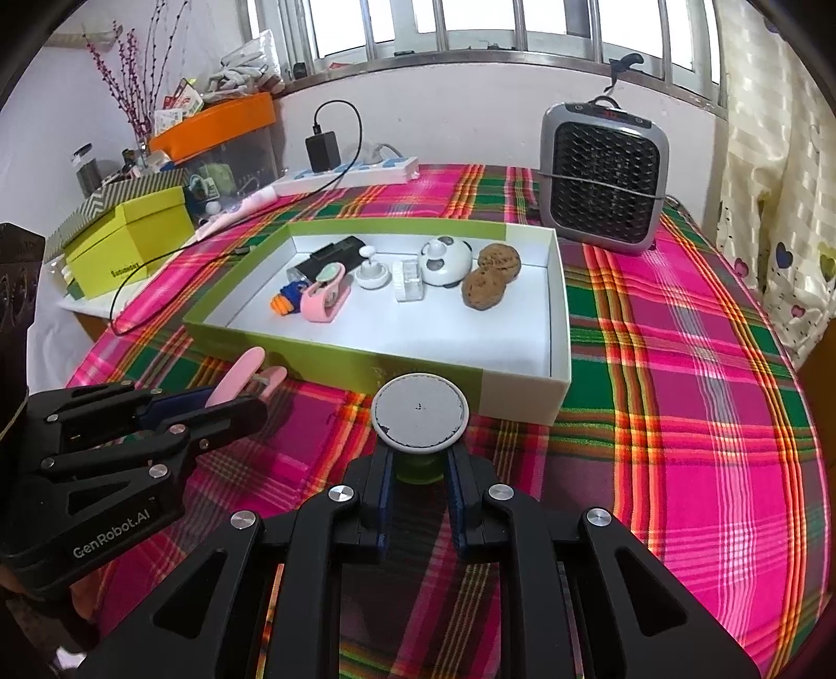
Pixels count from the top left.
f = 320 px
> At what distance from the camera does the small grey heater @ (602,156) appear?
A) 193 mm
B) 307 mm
A
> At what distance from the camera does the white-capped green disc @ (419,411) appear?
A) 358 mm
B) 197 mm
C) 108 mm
C
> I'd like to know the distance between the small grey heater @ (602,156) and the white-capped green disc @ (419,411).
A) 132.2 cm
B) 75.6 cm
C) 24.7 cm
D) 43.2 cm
C
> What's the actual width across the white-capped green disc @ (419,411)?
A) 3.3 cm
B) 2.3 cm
A
